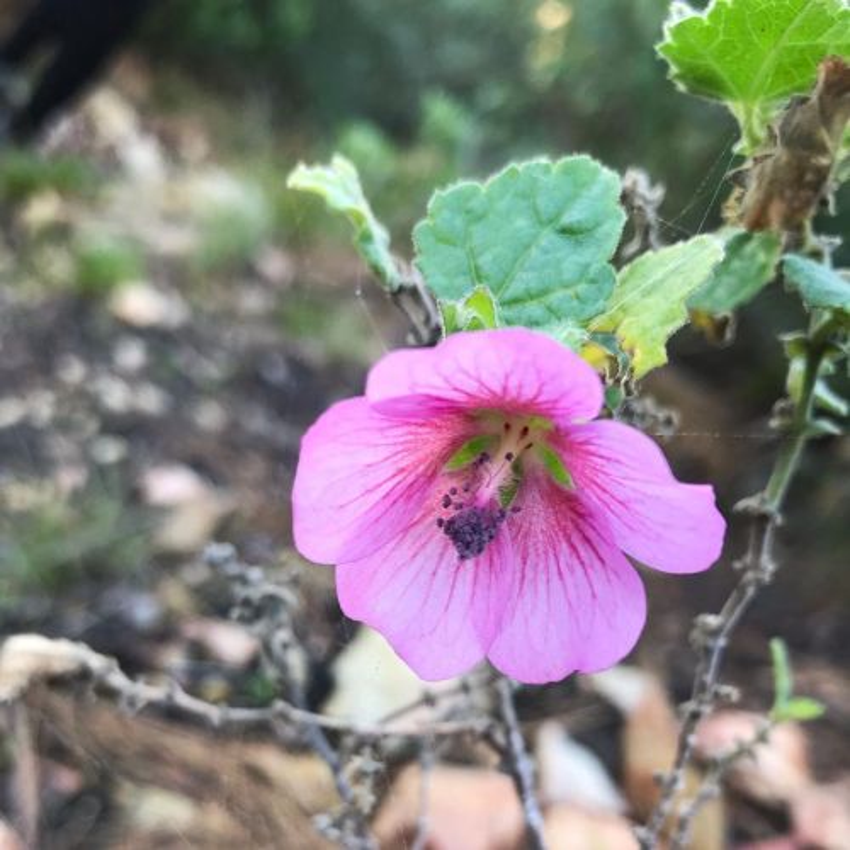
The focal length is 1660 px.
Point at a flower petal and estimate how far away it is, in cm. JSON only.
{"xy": [493, 376], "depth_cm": 15.6}
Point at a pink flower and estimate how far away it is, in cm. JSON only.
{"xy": [493, 509], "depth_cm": 17.2}
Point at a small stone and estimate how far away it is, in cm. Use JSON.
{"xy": [767, 759], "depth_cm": 35.7}
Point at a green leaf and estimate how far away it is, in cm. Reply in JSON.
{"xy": [527, 242], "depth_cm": 16.7}
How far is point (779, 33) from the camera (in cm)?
16.4
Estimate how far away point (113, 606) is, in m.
0.394
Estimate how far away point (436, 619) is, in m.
0.173
